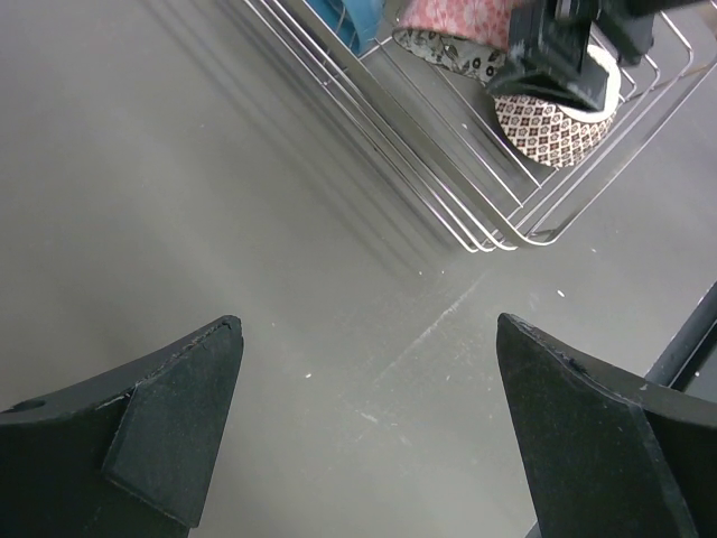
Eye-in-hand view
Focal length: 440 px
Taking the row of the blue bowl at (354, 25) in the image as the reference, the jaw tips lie below it.
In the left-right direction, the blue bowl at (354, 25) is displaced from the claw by 11 millimetres left.
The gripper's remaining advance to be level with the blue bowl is 266 millimetres.
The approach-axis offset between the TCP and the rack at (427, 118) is 299 millimetres.
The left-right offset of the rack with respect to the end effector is 56 millimetres right.
